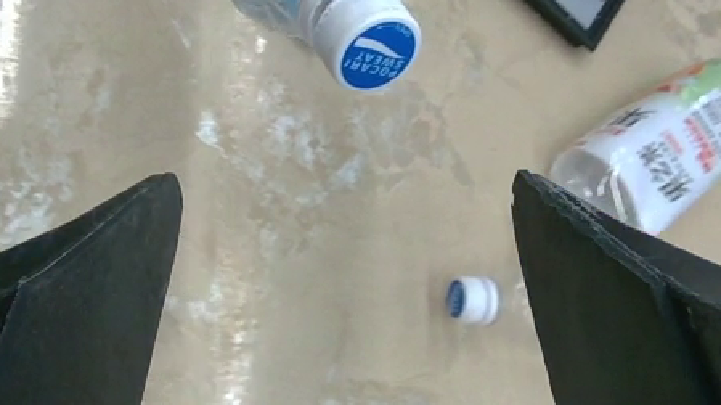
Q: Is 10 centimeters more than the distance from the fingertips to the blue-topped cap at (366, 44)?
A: yes
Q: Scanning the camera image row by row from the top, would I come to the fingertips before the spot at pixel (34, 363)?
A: yes
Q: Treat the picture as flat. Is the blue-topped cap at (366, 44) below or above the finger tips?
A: above
